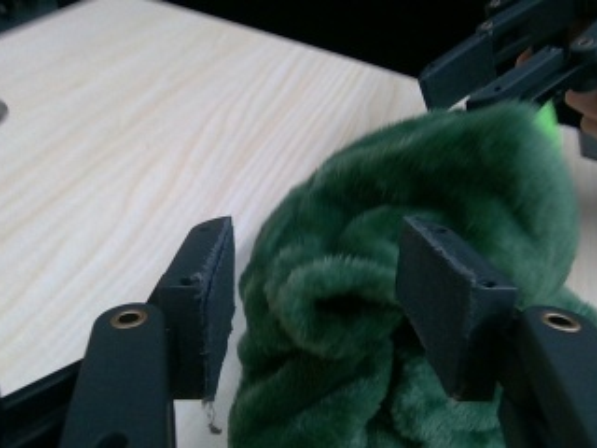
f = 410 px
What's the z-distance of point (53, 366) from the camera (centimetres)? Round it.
Approx. 18 cm.
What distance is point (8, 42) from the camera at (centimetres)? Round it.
Approx. 36 cm.
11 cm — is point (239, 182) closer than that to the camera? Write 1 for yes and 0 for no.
0
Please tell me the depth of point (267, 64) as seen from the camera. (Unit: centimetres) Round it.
Approx. 38 cm.
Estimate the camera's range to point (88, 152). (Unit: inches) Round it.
Approx. 11 in.
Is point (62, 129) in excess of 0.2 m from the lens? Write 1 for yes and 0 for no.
1
